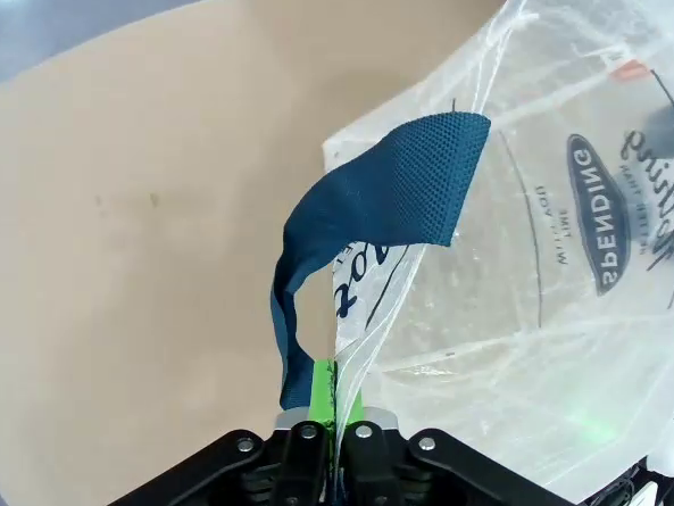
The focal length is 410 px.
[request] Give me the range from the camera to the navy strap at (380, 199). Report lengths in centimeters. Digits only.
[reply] 11.9
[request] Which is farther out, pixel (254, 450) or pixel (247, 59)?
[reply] pixel (247, 59)
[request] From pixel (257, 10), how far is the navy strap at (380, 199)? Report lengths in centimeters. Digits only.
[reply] 36.7
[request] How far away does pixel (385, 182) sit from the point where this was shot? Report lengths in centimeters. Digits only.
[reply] 11.6
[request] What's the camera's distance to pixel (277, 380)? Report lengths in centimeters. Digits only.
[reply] 40.0
